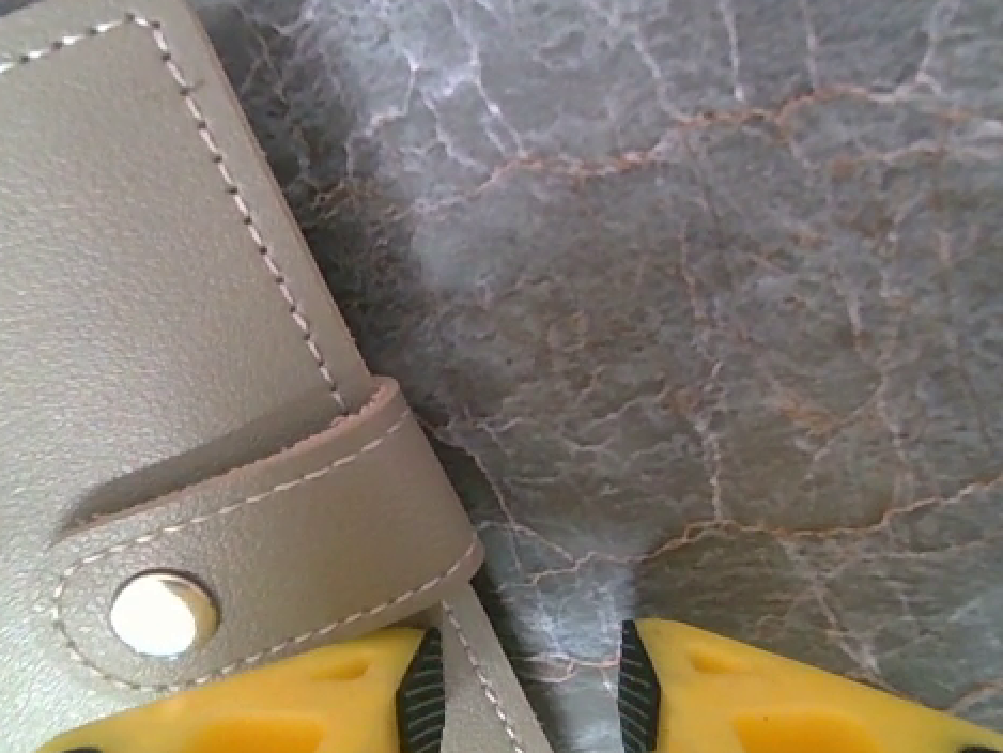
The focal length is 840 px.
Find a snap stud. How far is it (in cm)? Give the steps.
Position in the image: (163, 612)
Edge pixels: (110, 615), (219, 615)
Span in the image = 219 - 110 = 109 px
Physical span ≈ 1.0 cm
Depth = focal length × physical span / span in the image = 840 × 1.0 / 109 = 7.7 cm
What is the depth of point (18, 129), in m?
0.069
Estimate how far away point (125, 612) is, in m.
0.078
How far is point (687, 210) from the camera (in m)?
0.073
